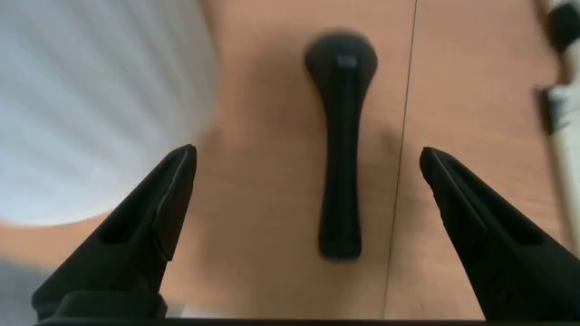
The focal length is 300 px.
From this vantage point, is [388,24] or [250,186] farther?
[388,24]

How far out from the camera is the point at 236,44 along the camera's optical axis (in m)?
0.198

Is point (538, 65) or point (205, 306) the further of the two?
point (538, 65)

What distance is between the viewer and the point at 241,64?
0.192m

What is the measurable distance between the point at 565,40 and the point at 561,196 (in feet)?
0.382

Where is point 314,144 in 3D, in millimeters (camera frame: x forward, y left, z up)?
(170, -14, 10)

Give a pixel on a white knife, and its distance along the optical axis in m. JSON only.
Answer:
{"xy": [564, 100], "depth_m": 0.179}

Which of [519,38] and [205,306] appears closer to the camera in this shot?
[205,306]

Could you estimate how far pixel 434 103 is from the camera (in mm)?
186

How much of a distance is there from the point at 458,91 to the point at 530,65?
2.22 inches

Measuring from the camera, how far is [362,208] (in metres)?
0.159

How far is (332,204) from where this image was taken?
0.154m

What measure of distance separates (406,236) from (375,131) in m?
0.062

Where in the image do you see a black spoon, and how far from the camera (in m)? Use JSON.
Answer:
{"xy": [340, 135], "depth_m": 0.165}

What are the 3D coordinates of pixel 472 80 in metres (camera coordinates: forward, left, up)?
(0.193, -0.119, 0.054)

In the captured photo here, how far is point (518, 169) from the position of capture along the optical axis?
0.166 meters

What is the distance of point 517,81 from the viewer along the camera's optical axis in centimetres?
19.2

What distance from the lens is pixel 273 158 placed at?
0.166 m

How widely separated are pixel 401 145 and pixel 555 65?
126 mm
